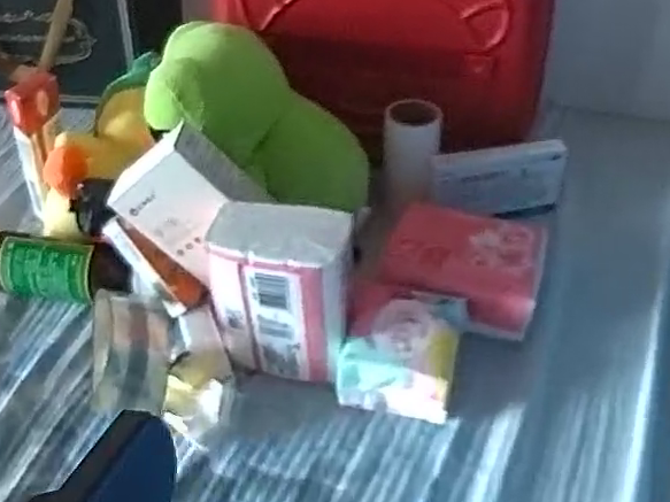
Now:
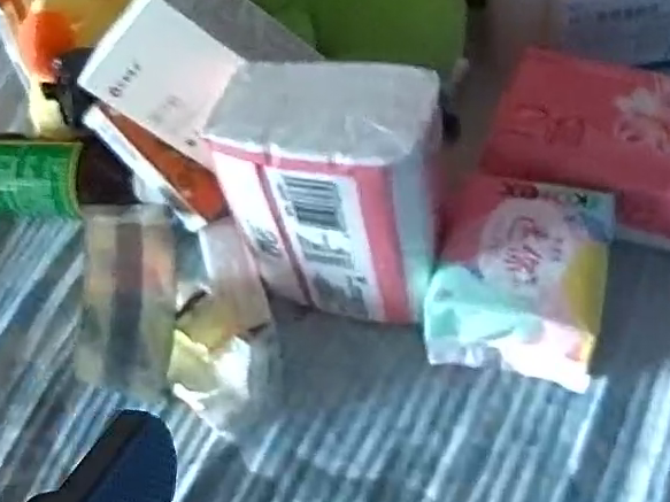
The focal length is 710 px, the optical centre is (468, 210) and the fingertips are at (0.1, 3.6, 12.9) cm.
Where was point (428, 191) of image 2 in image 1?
[342, 291]
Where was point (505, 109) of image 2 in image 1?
[393, 242]
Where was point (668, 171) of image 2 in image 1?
[503, 285]
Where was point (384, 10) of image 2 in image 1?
[315, 170]
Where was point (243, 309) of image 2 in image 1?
[215, 366]
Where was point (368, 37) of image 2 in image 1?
[304, 187]
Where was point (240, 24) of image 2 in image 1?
[224, 176]
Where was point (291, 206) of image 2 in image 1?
[256, 292]
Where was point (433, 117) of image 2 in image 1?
[347, 244]
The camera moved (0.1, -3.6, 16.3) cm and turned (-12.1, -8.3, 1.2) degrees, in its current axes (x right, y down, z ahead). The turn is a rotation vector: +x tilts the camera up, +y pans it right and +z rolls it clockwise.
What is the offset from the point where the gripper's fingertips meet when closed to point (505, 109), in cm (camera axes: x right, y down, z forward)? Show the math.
Same point in image 1: (393, 242)
Lens distortion: small
Corrected for the turn = (393, 242) rotated by (12.1, 8.3, -1.2) degrees = (495, 91)
Disparity in y = 91 - 109 = -18 px
Pixels from centre = 91 - 210 = -119 px
Depth = (focal length * move down - pixels from centre * move ahead) / disparity = (710 * (-3.6) - (-119) * 16.3) / (-18) = (-2556 - (-1939.7)) / (-18) = -616.3 / (-18) = 34.2 cm
Right of the camera = (x - centre x) * depth / focal length = (505 - 468) * 34.2 / 710 = 1.8 cm
Down from the camera = (y - centre y) * depth / focal length = (109 - 210) * 34.2 / 710 = -4.9 cm
Offset = (right, down, depth) - fingertips = (1.8, -4.9, 34.2) - (0.1, 3.6, 12.9) = (1.7, -8.5, 21.3) cm
Is that point where the fingertips would close? no
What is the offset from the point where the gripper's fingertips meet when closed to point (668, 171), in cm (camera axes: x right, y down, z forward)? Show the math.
Same point in image 1: (503, 285)
Lens distortion: too large to triangulate
Depth ≈ 31.7 cm
Right of the camera ≈ 9.2 cm
Down from the camera ≈ -1.8 cm
Offset = (right, down, depth) - fingertips = (9.2, -1.8, 31.7) - (0.1, 3.6, 12.9) = (9.1, -5.4, 18.8) cm
Is that point where the fingertips would close? no
